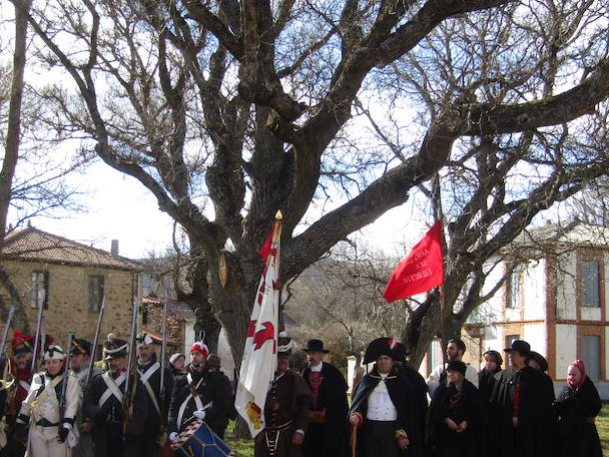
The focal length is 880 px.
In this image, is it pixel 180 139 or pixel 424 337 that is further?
pixel 424 337

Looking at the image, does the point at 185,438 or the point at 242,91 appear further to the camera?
the point at 242,91

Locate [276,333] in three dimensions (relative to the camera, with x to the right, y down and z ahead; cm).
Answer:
(-31, 117, 975)

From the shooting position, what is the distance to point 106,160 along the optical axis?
14027 millimetres

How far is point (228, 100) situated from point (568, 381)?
263 inches

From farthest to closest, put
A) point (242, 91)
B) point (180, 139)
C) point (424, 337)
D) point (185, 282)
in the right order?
point (185, 282)
point (424, 337)
point (180, 139)
point (242, 91)

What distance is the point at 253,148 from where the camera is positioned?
562 inches

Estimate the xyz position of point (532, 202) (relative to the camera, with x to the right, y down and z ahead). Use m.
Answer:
(3.70, -0.41, 14.55)

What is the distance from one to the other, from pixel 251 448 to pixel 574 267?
88.5ft

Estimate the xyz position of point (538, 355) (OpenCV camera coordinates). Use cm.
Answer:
(312, 169, 1188)

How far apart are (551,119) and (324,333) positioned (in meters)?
37.5

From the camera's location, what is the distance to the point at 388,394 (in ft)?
31.8

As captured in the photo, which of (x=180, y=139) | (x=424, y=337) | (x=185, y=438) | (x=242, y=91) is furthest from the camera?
(x=424, y=337)

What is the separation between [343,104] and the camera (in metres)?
11.5

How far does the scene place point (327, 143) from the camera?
40.5ft

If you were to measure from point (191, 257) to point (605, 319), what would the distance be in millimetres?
29182

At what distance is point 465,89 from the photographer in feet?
38.7

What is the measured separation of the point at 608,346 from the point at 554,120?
34.0m

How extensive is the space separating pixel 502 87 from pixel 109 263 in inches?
1318

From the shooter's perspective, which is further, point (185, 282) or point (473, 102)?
point (185, 282)

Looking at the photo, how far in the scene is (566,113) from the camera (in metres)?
10.9

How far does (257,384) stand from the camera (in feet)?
30.5

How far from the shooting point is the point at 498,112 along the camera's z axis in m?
11.2
